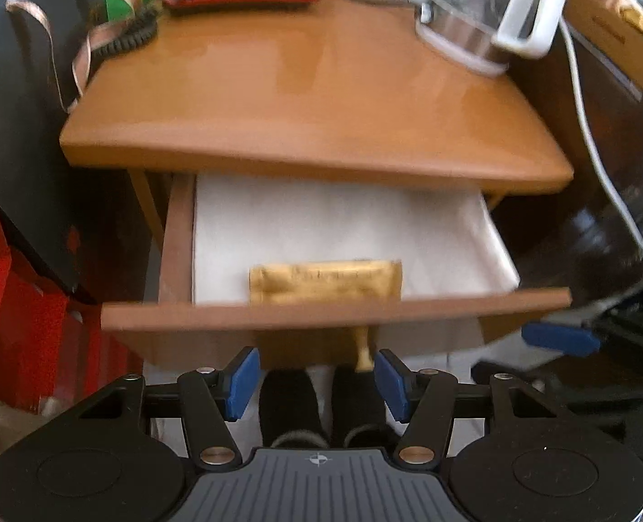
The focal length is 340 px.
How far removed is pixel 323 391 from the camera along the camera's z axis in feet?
1.89

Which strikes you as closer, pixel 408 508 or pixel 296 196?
pixel 408 508

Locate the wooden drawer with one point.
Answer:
(334,313)

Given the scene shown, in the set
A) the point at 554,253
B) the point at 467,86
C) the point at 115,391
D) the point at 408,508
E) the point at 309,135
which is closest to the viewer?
the point at 408,508

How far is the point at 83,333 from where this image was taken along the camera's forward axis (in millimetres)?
337

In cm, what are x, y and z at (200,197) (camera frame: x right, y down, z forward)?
(-11.5, -6.1, 30.7)

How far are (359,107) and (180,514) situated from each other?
26.0 centimetres

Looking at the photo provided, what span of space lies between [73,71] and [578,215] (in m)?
0.53

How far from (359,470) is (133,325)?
0.16m

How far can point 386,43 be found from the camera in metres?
0.32

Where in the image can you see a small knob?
(363,356)

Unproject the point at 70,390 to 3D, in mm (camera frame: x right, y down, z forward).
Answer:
(-279, 142, 282)

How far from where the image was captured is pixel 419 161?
230 mm

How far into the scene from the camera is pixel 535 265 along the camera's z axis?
1.393ft

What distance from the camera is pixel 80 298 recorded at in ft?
1.18

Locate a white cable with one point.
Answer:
[583, 124]

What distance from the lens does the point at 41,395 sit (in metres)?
0.22

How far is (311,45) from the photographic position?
278 mm

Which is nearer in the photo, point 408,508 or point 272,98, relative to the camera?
point 408,508

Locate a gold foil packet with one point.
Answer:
(326, 279)

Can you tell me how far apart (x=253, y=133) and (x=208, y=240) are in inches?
5.18
